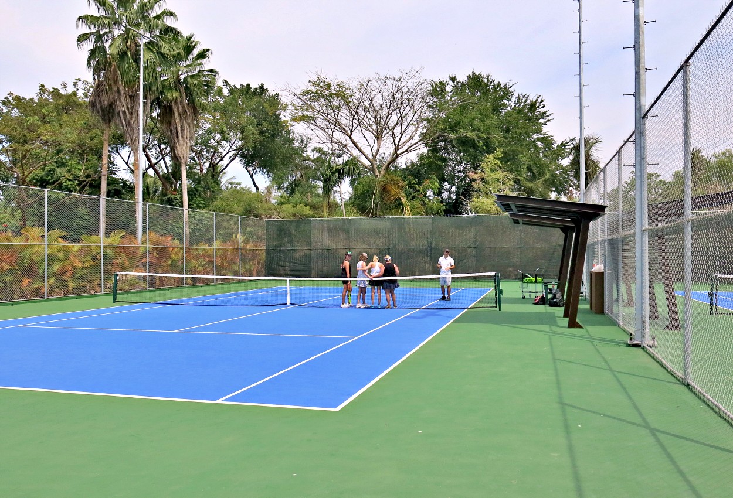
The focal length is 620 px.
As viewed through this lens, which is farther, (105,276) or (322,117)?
(322,117)

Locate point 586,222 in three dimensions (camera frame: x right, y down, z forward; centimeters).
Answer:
(465, -55, 1318)

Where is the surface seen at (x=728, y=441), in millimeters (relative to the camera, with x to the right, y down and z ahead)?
(3049, 1625, 5246)

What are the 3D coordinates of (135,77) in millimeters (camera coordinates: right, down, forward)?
(-10364, -7730, 27938)

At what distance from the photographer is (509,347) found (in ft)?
33.8

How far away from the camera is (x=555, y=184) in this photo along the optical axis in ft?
166

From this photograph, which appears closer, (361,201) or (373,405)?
(373,405)

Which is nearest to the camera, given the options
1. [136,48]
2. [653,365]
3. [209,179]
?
[653,365]

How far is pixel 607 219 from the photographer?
48.8 feet

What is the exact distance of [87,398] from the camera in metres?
7.02

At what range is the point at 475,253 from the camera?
29875 mm

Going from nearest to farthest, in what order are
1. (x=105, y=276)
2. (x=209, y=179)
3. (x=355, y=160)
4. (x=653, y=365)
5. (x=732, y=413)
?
(x=732, y=413) < (x=653, y=365) < (x=105, y=276) < (x=355, y=160) < (x=209, y=179)

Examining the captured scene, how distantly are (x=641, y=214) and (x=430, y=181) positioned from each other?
1208 inches

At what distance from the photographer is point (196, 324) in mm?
13891

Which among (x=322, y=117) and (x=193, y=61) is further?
(x=322, y=117)

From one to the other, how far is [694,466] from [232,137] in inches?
1830

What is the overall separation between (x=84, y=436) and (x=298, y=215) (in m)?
39.2

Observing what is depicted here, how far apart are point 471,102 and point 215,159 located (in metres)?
19.9

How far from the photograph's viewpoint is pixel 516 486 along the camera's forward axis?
170 inches

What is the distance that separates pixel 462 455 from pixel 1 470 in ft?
11.7

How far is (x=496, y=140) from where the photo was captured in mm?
44188

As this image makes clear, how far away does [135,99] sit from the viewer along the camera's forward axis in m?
29.0

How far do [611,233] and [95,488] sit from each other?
12409mm
